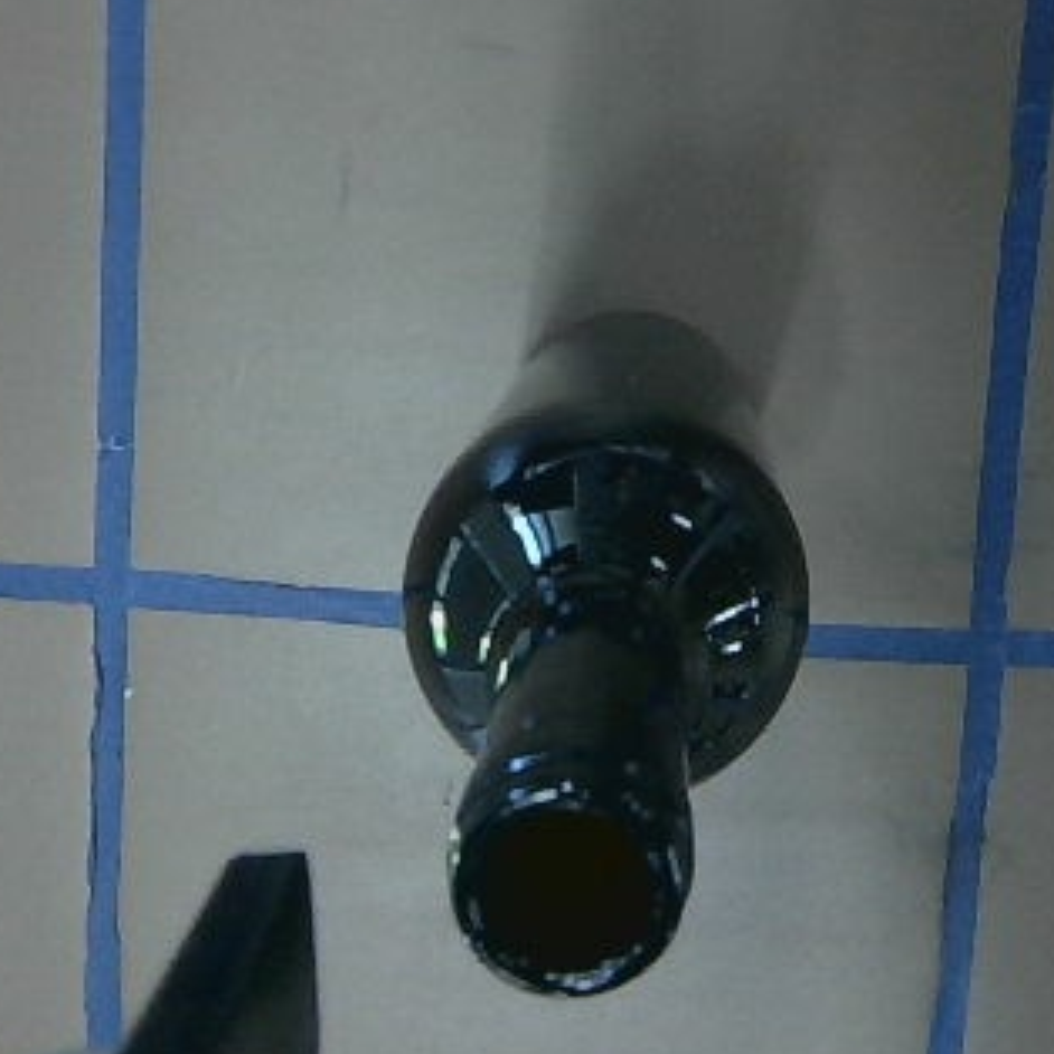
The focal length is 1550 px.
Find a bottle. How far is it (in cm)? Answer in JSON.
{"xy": [605, 555], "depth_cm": 25.2}
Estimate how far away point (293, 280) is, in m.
0.414
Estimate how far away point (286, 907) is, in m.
0.136
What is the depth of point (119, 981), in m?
0.441
